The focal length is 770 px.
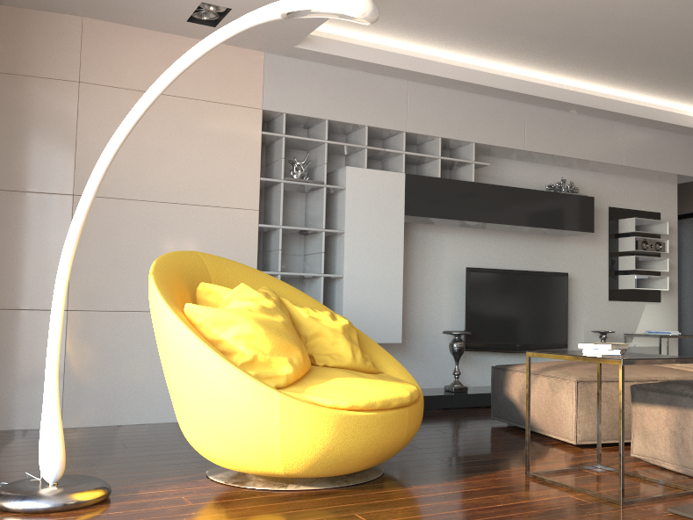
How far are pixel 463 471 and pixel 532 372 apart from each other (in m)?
1.24

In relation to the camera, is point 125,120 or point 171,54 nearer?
point 125,120

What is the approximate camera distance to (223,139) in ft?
17.3

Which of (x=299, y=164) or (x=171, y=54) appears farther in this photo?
(x=299, y=164)

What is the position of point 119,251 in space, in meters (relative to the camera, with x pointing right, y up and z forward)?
(-1.39, 0.05, 4.95)

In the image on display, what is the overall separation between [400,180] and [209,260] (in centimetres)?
230

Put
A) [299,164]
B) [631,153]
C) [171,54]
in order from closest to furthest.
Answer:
[171,54] → [299,164] → [631,153]

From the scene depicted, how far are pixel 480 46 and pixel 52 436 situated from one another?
4.01 meters

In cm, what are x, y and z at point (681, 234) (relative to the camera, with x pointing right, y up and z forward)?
(444, 34, 989)

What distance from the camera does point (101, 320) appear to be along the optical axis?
489 centimetres

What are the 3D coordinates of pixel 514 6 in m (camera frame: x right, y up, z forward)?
(1.07, 1.62, 4.85)

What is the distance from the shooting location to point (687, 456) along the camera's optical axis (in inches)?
132

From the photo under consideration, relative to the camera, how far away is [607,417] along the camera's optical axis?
4127mm

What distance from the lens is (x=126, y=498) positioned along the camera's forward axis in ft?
9.99

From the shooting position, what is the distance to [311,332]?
3781mm

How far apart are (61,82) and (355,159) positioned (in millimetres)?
2067

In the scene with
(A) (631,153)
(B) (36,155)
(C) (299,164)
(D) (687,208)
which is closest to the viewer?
(B) (36,155)

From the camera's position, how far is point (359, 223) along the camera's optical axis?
5.66 meters

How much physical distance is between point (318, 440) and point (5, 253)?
272 cm

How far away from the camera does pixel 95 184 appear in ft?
9.88

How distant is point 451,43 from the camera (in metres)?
5.58

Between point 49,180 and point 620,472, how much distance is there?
3.65 meters

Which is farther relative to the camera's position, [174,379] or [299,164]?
[299,164]
